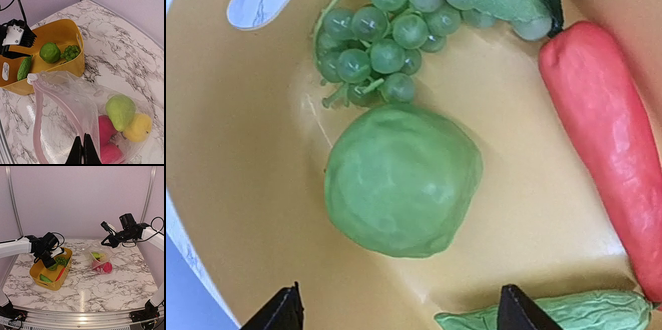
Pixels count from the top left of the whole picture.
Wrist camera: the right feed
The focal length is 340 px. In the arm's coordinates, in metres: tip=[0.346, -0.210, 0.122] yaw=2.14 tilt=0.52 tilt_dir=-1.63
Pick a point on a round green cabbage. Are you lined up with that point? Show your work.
Round green cabbage: pixel (402, 180)
Spot straight below the gripper: (452, 233)
Gap right in the picture ≈ -0.017 m
Gap up in the picture ≈ 0.027 m
Picture right, in the arm's axes = (cos(yaw), sin(yaw)) = (cos(2.14), sin(2.14)) = (-0.539, 0.842)
Picture up, in the arm's axes = (-sin(yaw), cos(yaw)) = (-0.842, -0.539)
Move = gap right × picture right + gap up × picture up = -0.017 × (-0.539, 0.842) + 0.027 × (-0.842, -0.539) = (-0.014, -0.029) m
Target = tip + move = (0.346, -0.210) + (-0.014, -0.029) = (0.332, -0.239) m
Distance to move = √((-0.014)² + (-0.029)²) = 0.032 m
Lined up (within 0.02 m)? 0.032 ≥ 0.02, so no
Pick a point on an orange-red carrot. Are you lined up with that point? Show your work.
Orange-red carrot: pixel (610, 153)
Spot straight below the gripper: (452, 233)
Gap right in the picture ≈ 0.067 m
Gap up in the picture ≈ 0.036 m
Picture right, in the arm's axes = (cos(yaw), sin(yaw)) = (cos(2.14), sin(2.14)) = (-0.539, 0.842)
Picture up, in the arm's axes = (-sin(yaw), cos(yaw)) = (-0.842, -0.539)
Move = gap right × picture right + gap up × picture up = 0.067 × (-0.539, 0.842) + 0.036 × (-0.842, -0.539) = (-0.066, 0.037) m
Target = tip + move = (0.346, -0.210) + (-0.066, 0.037) = (0.280, -0.173) m
Distance to move = √((-0.066)² + 0.037²) = 0.076 m
Lined up (within 0.02 m)? 0.076 ≥ 0.02, so no
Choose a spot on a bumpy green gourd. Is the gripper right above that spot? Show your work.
Bumpy green gourd: pixel (600, 319)
Spot straight below the gripper: (452, 233)
Gap right in the picture ≈ 0.080 m
Gap up in the picture ≈ -0.056 m
Picture right, in the arm's axes = (cos(yaw), sin(yaw)) = (cos(2.14), sin(2.14)) = (-0.539, 0.842)
Picture up, in the arm's axes = (-sin(yaw), cos(yaw)) = (-0.842, -0.539)
Move = gap right × picture right + gap up × picture up = 0.080 × (-0.539, 0.842) + (-0.056) × (-0.842, -0.539) = (0.004, 0.098) m
Target = tip + move = (0.346, -0.210) + (0.004, 0.098) = (0.350, -0.112) m
Distance to move = √(0.004² + 0.098²) = 0.098 m
Lined up (within 0.02 m)? 0.098 ≥ 0.02, so no
